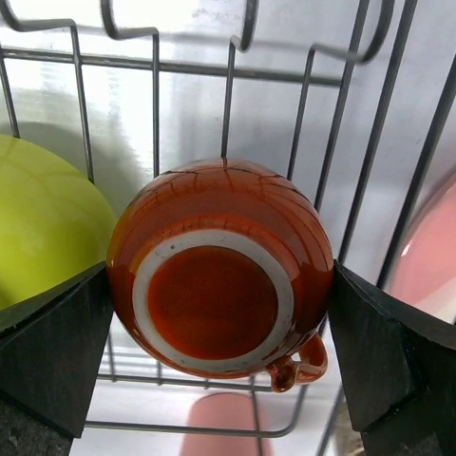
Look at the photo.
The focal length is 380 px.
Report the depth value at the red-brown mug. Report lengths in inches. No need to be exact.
4 in.
